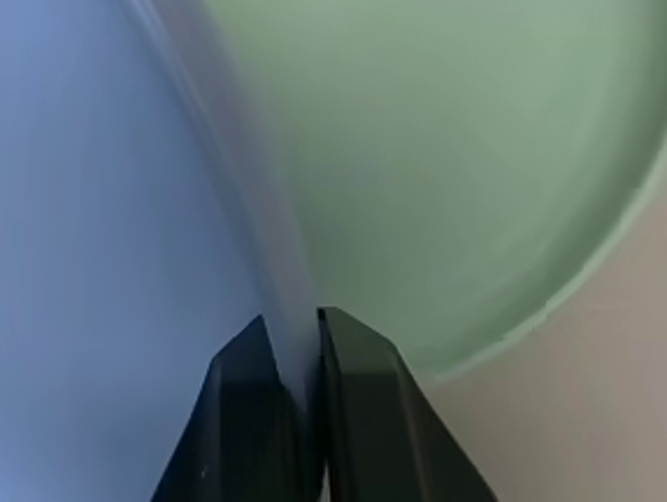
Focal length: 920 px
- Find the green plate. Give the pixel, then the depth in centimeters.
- (482,22), 23cm
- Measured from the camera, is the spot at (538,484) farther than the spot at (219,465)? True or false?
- True.
